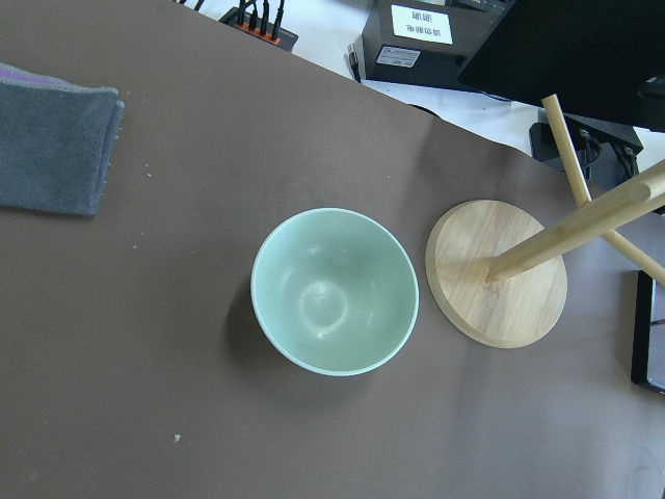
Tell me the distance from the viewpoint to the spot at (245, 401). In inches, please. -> approx. 15.1 inches
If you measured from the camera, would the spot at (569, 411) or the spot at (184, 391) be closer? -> the spot at (184, 391)
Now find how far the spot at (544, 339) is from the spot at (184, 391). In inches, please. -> approx. 13.2 inches
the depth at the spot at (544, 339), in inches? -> approx. 18.4 inches
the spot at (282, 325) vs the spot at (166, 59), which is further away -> the spot at (166, 59)
